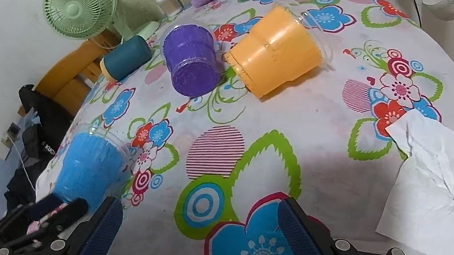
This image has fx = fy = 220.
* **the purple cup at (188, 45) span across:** 57 millimeters.
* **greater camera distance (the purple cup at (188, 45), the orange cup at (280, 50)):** The purple cup.
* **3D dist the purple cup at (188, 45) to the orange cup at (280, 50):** 113 millimeters.
